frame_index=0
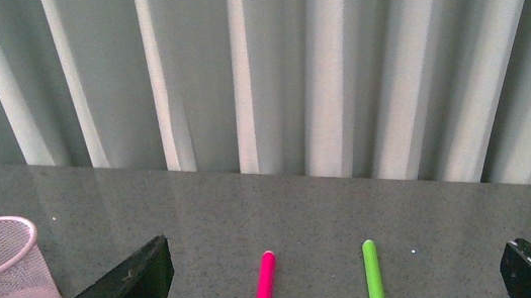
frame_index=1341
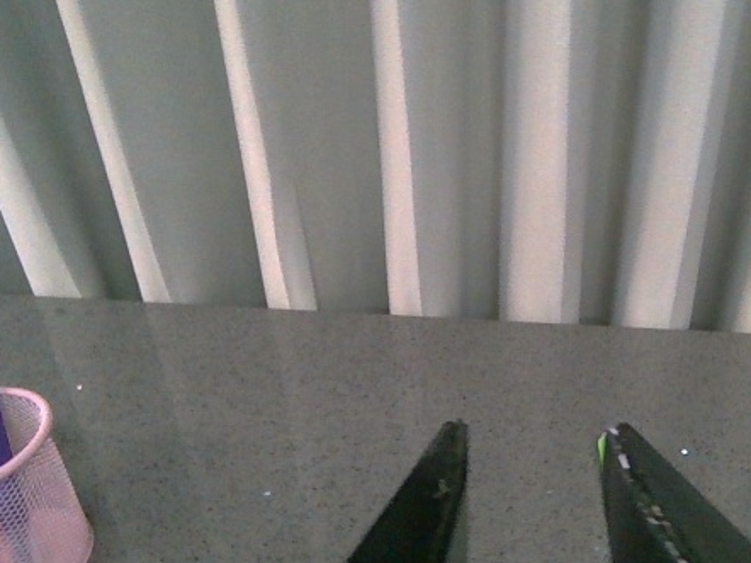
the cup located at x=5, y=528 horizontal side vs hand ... left
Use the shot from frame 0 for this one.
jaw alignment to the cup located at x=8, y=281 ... left: 9 in / down: 7 in
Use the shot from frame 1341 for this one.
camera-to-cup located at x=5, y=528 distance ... 13 in
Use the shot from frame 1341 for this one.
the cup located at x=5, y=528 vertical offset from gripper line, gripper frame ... down: 8 in
